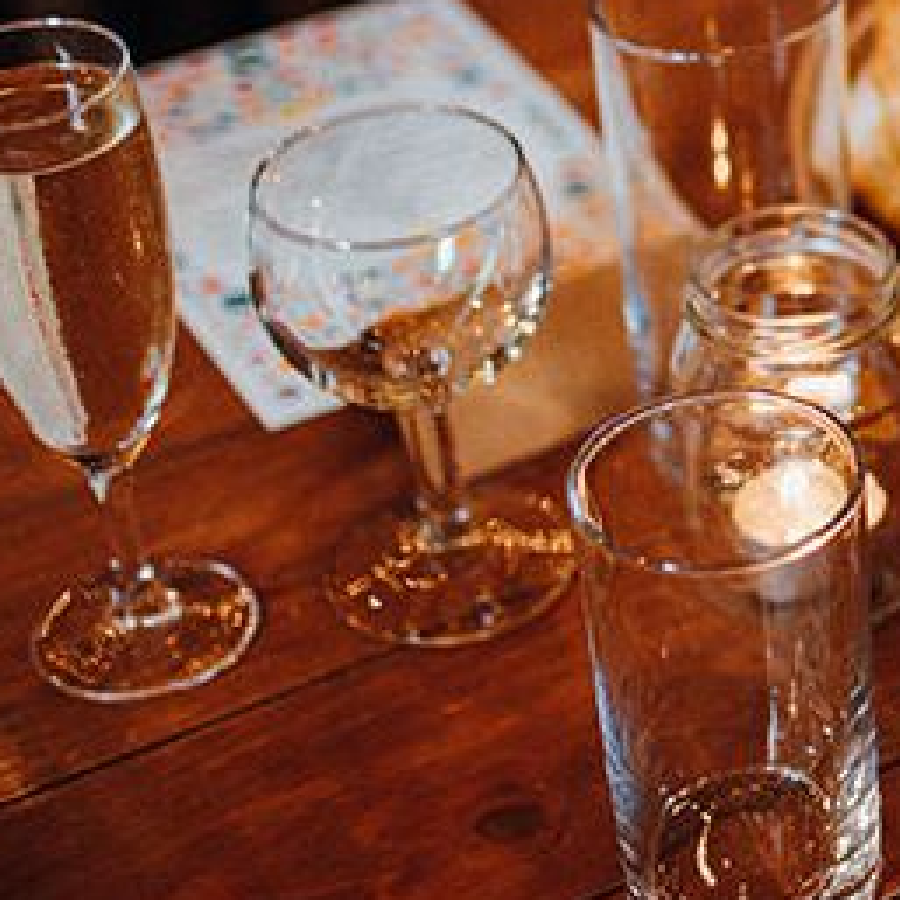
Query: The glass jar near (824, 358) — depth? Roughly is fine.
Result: About 102 cm
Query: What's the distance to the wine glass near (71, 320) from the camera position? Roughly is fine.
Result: About 98 cm
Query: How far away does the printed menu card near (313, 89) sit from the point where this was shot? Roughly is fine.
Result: About 125 cm
